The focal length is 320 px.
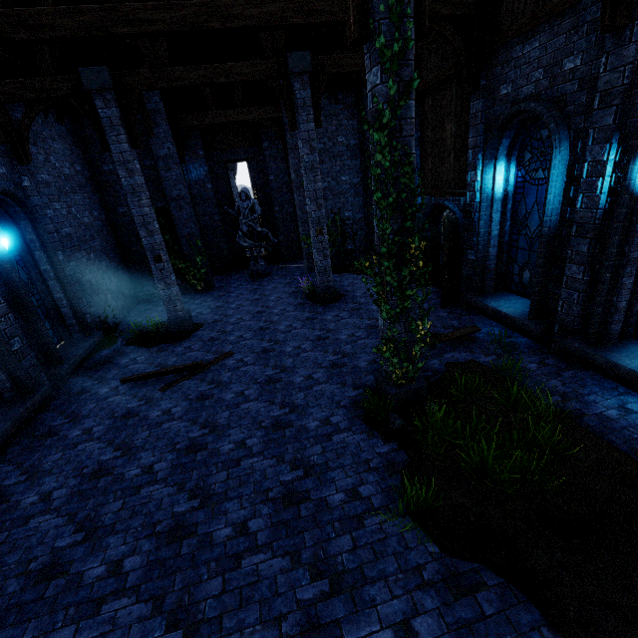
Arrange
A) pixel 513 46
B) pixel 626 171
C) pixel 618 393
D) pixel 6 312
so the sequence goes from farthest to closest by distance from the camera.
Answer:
pixel 6 312 → pixel 513 46 → pixel 618 393 → pixel 626 171

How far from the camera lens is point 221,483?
4.72m

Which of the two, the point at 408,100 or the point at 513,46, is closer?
the point at 408,100

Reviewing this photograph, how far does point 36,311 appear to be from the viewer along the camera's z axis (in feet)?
23.9

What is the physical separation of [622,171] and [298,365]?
262 inches

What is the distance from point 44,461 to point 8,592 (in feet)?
7.96

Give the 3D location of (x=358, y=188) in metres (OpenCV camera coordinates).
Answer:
(1.81, -5.99, 14.69)

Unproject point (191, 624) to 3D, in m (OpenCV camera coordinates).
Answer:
(-1.28, 3.07, 3.21)

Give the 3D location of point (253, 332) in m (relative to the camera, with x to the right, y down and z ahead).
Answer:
(-1.97, 0.41, 9.65)

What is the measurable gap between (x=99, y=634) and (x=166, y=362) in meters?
6.02

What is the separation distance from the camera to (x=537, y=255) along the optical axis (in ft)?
20.6

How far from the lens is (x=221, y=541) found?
393cm

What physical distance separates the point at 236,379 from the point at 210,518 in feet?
11.1

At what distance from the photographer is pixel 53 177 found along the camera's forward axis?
9.61 meters

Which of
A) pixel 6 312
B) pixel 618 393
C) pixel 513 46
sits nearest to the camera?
pixel 618 393

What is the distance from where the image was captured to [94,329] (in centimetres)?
995

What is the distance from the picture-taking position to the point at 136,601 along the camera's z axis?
136 inches

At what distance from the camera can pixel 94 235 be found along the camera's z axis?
1139 cm

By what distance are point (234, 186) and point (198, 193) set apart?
23.6 meters

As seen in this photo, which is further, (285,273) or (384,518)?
(285,273)

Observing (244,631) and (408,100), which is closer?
(244,631)

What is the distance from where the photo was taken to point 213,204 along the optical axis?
16.0 metres

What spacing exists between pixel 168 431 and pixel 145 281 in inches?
398
